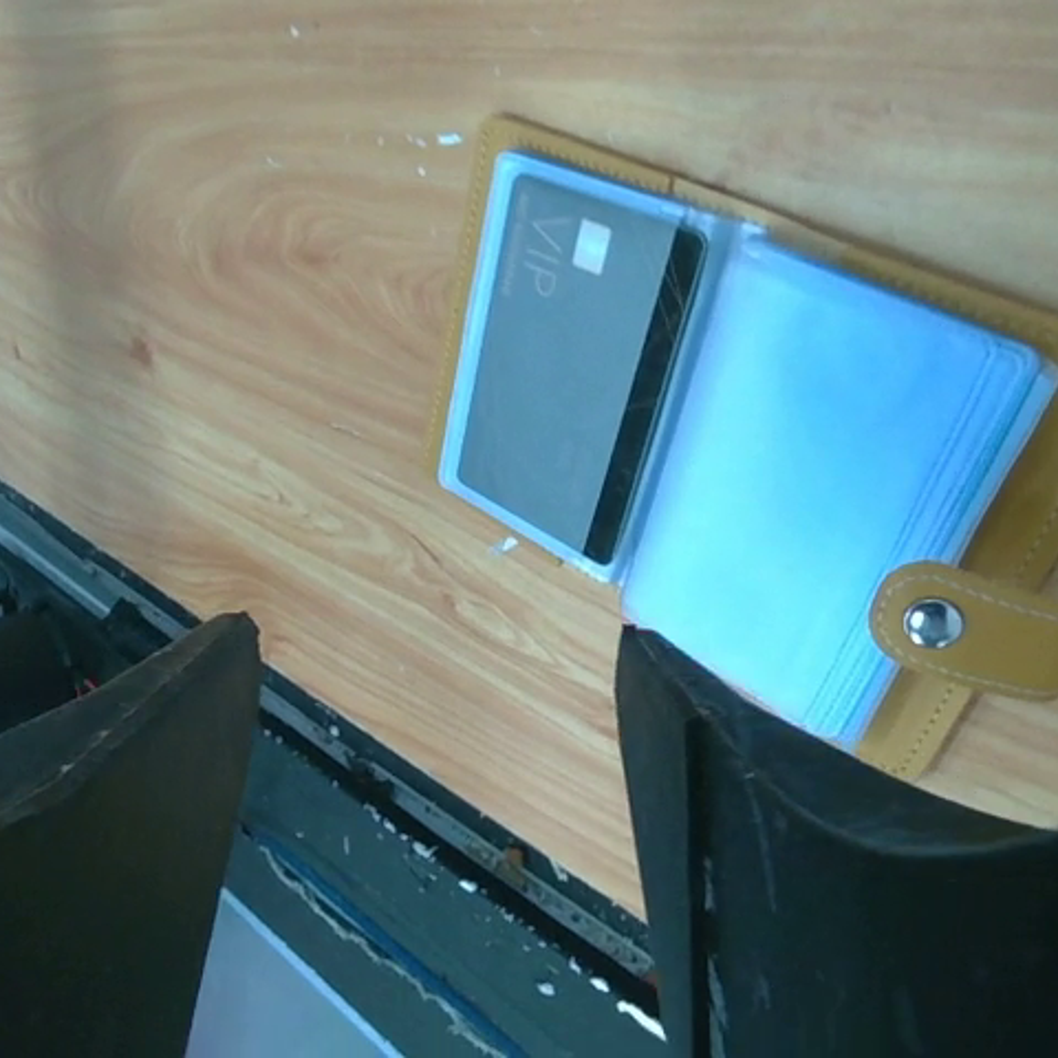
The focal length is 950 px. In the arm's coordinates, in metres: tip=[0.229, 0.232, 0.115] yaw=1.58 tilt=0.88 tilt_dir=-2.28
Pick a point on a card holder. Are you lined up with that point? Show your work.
Card holder: at (1028, 618)
Where the gripper would land if lowered straight down: (719, 503)
Offset right in the picture ~ 0.066 m
Offset up in the picture ~ -0.004 m
Picture right, in the arm's axes = (cos(yaw), sin(yaw)) = (cos(1.58), sin(1.58)) = (-0.009, 1.000)
Picture up, in the arm's axes = (-sin(yaw), cos(yaw)) = (-1.000, -0.009)
Move = offset right * picture right + offset up * picture up = 0.066 * (-0.009, 1.000) + (-0.004) * (-1.000, -0.009) = (0.003, 0.066) m
Goal = tip + move = (0.229, 0.232) + (0.003, 0.066) = (0.232, 0.298) m
Length of the move = sqrt(0.003**2 + 0.066**2) = 0.066 m
Lined up (within 0.02 m)? 0.066 >= 0.02, so no
